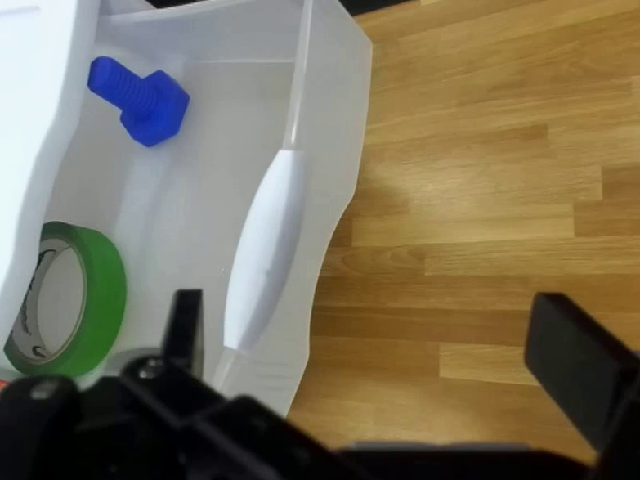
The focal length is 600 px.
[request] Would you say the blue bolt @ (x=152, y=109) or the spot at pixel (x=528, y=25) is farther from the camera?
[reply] the spot at pixel (x=528, y=25)
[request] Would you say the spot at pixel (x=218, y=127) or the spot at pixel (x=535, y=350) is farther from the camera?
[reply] the spot at pixel (x=218, y=127)
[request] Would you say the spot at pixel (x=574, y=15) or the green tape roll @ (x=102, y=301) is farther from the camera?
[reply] the spot at pixel (x=574, y=15)
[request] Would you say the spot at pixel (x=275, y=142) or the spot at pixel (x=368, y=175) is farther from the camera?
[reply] the spot at pixel (x=368, y=175)
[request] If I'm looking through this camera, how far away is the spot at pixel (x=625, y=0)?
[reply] around 0.492 meters
